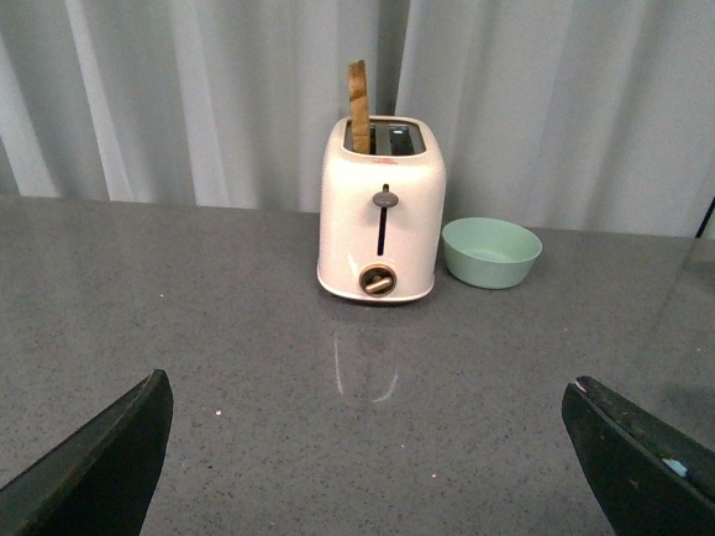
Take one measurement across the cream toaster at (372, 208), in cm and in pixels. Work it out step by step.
True size ≈ 12.3 cm
Edges: (321, 205), (441, 213)
Apparent size = sqrt((441 - 321)^2 + (213 - 205)^2) = 120 px
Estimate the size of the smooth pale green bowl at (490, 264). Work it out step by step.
True size ≈ 11.4 cm
Edges: (445, 253), (539, 253)
Apparent size = 539 - 445 = 94 px
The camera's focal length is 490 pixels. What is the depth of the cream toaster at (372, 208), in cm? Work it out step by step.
Distance = focal length * true size / apparent size = 490 * 12.3 / 120 = 50.2 cm
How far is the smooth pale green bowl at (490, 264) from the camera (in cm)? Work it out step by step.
Distance = focal length * true size / apparent size = 490 * 11.4 / 94 = 59.4 cm
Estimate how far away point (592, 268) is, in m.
0.648
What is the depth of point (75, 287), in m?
0.594
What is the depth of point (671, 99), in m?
0.636
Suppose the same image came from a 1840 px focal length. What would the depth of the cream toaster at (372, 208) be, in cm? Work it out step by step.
Distance = focal length * true size / apparent size = 1840 * 12.3 / 120 = 188.6 cm
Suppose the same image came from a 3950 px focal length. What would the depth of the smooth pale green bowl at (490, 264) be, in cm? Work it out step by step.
Distance = focal length * true size / apparent size = 3950 * 11.4 / 94 = 479.0 cm
